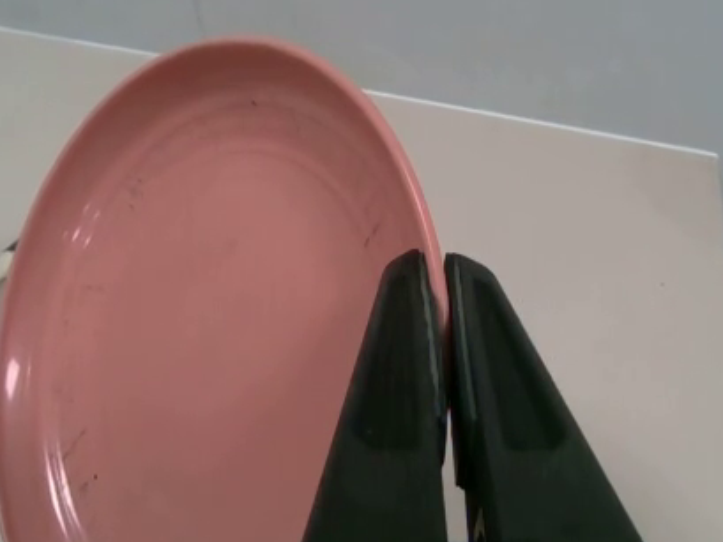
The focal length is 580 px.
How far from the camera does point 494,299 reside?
0.11 metres

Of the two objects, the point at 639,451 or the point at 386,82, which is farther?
the point at 386,82

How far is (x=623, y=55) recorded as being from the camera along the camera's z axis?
0.55 metres

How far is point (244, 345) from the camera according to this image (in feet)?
0.58

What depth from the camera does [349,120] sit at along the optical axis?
0.15 m

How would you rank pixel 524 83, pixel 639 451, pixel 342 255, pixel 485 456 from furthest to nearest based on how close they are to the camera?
1. pixel 524 83
2. pixel 639 451
3. pixel 342 255
4. pixel 485 456

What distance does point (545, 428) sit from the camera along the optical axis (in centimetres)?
8.3

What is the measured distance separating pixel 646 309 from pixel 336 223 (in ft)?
1.24

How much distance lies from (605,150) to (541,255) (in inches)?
7.45

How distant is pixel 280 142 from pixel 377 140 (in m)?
0.04

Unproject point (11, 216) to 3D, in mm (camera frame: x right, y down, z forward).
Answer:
(-325, -51, 552)

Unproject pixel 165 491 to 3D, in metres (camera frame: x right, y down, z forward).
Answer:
(-0.062, 0.070, 0.183)

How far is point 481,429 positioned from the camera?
84 millimetres

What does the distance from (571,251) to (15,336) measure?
424 millimetres

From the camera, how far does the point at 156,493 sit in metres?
0.18

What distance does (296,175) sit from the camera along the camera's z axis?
172 mm

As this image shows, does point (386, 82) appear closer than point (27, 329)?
No

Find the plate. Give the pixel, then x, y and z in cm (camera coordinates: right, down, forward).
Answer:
[200, 308], at (-5.1, 1.2, 18.8)
